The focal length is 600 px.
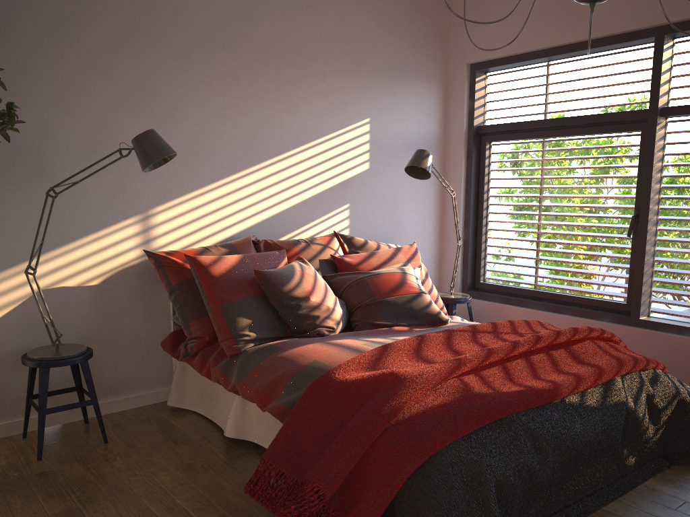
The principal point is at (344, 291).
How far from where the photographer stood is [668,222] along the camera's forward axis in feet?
13.0

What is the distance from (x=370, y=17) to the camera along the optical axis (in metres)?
4.42

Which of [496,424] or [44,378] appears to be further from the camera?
[44,378]

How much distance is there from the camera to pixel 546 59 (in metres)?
4.45

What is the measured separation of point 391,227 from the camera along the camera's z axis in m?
4.84

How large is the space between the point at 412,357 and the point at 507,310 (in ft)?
7.77

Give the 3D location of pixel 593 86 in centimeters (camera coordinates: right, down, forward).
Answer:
(177, -146, 425)

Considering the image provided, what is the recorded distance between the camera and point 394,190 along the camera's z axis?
189 inches

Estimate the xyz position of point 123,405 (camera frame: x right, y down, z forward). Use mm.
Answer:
(-1336, 690, 3601)

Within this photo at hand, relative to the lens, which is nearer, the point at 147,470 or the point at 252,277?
the point at 147,470

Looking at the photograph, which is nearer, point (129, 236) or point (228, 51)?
point (129, 236)

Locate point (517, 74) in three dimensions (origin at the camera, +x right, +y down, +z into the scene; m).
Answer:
(1.36, -1.71, 4.71)

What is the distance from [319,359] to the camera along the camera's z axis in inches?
112

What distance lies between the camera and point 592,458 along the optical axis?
2.50 m

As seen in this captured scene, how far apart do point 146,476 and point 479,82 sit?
3.92m

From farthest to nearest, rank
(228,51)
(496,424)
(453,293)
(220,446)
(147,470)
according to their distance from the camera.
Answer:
1. (453,293)
2. (228,51)
3. (220,446)
4. (147,470)
5. (496,424)

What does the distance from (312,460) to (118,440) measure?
1427 mm

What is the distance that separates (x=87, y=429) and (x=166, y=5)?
247 cm

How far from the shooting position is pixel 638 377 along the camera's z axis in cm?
293

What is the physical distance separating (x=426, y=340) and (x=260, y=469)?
97 centimetres

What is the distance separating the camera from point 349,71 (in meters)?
4.36

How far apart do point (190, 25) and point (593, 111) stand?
9.22ft

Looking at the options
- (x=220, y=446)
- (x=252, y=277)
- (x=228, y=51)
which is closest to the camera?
(x=220, y=446)
